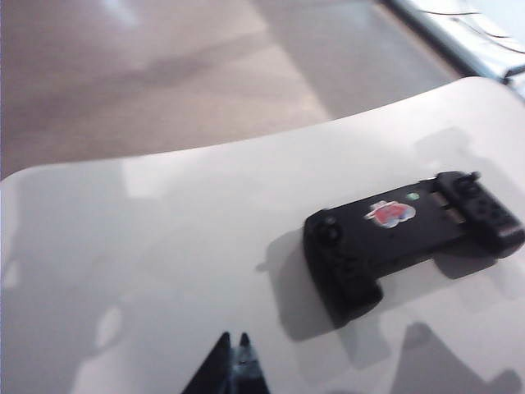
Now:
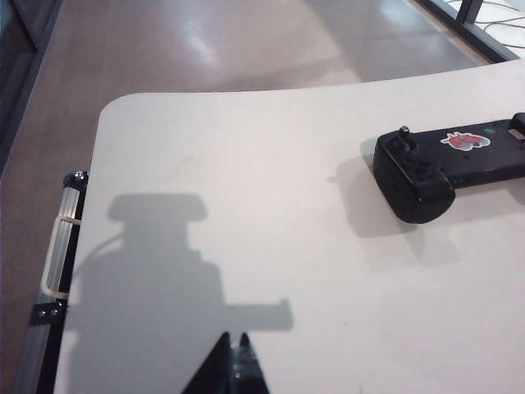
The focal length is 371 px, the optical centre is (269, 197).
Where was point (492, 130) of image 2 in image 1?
[417, 194]
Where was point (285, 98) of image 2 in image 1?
[207, 160]
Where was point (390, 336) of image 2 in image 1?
out of view
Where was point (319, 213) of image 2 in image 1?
[250, 316]
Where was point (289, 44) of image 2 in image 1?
[216, 20]
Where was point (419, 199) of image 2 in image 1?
[349, 305]
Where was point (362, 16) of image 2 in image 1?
out of view
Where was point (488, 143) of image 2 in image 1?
[413, 213]
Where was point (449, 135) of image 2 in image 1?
[375, 205]
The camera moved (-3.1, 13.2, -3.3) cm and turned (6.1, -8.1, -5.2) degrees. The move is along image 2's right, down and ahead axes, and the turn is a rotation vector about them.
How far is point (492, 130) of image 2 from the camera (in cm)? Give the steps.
Match in image 1: (417, 194)
Lens distortion: small
Without the rotation = (417, 194) rotated by (-6.1, 8.1, 5.2) degrees = (481, 252)
Shift in y = 252 − 130 = 122 px
Pixels from centre = 252 − 197 = 55 px
Depth = (focal length × move down − pixels from centre × move ahead) / shift = (371 × 13.2 − 55 × (-3.3)) / 122 = (4897.2 − (-181.5)) / 122 = 5078.7 / 122 = 41.6 cm
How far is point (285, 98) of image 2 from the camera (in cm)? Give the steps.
Match in image 1: (207, 160)
Lens distortion: small
Without the rotation = (207, 160) rotated by (-6.1, 8.1, 5.2) degrees = (262, 197)
Shift in y = 197 − 98 = 99 px
Pixels from centre = 197 − 197 = 0 px
Depth = (focal length × move down − pixels from centre × move ahead) / shift = (371 × 13.2 − 0 × (-3.3)) / 99 = (4897.2 − 0) / 99 = 4897.2 / 99 = 49.5 cm
